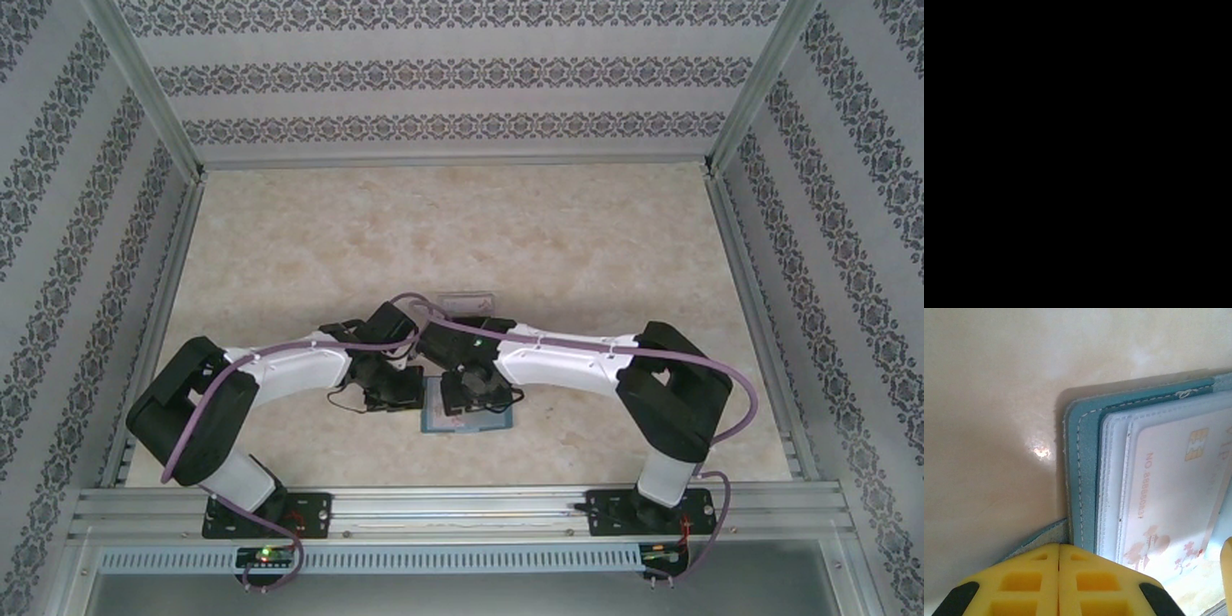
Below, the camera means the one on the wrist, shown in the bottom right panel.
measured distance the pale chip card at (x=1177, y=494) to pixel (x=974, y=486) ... 7.5 cm.
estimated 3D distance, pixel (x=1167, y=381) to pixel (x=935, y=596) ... 10.2 cm.
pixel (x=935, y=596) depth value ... 7.5 cm.
